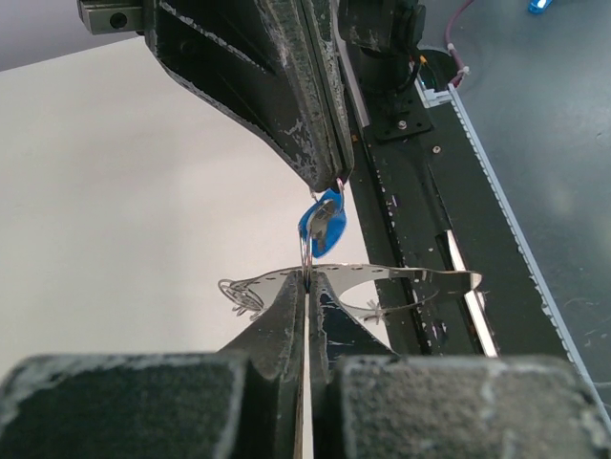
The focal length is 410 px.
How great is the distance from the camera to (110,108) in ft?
2.07

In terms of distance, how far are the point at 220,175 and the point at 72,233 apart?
20.5cm

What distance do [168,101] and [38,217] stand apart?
240mm

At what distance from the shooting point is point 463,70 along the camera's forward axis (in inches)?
21.02

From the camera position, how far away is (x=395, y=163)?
491 mm

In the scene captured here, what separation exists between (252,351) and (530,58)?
1.966 ft

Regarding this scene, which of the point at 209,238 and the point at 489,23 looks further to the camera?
the point at 489,23

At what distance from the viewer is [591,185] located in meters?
0.44

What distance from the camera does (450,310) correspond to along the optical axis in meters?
0.40

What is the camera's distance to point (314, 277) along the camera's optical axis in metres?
0.14

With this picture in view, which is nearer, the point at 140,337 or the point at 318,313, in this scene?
the point at 318,313

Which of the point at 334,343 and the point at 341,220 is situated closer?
the point at 334,343

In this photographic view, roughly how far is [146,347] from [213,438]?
458mm

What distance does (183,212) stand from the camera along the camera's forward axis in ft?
1.70

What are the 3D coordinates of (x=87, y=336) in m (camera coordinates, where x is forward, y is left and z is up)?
(0.460, 0.244, -0.119)

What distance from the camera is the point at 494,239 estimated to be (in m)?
0.43

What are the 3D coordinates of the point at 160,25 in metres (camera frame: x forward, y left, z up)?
(0.139, 0.049, 0.069)

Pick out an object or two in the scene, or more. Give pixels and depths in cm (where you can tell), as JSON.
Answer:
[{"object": "blue-headed key", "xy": [328, 228], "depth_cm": 14.5}, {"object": "keyring", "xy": [384, 274]}]
